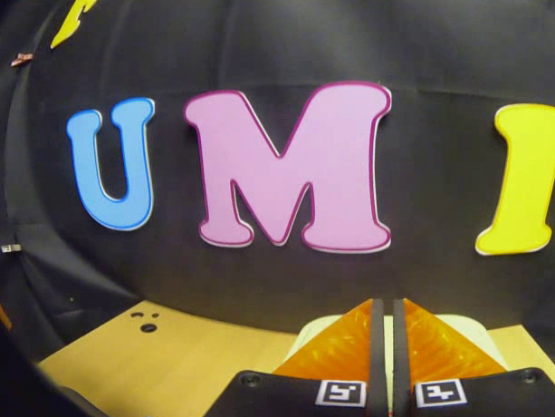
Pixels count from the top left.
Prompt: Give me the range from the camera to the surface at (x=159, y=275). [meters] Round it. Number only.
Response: 0.69

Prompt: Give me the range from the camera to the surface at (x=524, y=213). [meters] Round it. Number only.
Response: 0.35

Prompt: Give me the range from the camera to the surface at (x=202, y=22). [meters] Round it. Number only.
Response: 0.42

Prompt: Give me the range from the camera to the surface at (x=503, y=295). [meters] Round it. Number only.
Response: 0.43

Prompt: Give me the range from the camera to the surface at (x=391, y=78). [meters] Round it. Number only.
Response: 0.36

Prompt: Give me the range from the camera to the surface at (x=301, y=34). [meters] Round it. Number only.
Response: 0.38

